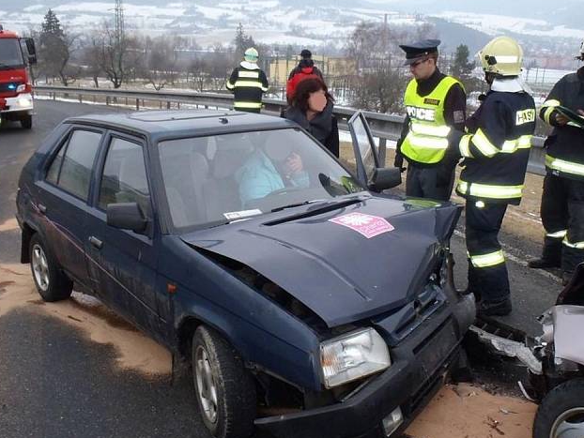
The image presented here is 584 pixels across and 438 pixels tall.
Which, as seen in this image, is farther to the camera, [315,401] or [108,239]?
[108,239]

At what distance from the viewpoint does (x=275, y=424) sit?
2.61 m

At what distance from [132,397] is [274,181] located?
5.28ft

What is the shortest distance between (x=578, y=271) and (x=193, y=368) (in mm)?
1984

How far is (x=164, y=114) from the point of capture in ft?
14.8

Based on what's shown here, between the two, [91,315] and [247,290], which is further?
[91,315]

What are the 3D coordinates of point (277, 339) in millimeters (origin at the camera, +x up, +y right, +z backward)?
(-534, -64, -2618)

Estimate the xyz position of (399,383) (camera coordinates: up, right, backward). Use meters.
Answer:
(-0.72, 0.47, -2.60)

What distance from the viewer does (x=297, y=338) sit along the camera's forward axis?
2555 millimetres

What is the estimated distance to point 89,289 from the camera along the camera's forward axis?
14.3 feet

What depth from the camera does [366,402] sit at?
2.49 meters

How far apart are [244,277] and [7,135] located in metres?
16.6

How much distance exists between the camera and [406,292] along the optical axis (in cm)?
284

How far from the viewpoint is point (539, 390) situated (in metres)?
2.90

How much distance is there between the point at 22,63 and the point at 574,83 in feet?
52.9

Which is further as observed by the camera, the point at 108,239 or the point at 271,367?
the point at 108,239

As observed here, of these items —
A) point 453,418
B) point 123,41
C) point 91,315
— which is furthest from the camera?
point 123,41

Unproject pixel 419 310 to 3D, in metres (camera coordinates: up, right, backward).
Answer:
(-0.46, 0.64, -2.98)

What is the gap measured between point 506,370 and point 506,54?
6.94 feet

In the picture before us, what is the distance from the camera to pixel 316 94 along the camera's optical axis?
229 inches

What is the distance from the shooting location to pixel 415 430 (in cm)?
313

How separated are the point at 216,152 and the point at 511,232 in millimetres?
4118

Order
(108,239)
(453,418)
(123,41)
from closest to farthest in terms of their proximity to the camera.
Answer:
(453,418) → (108,239) → (123,41)
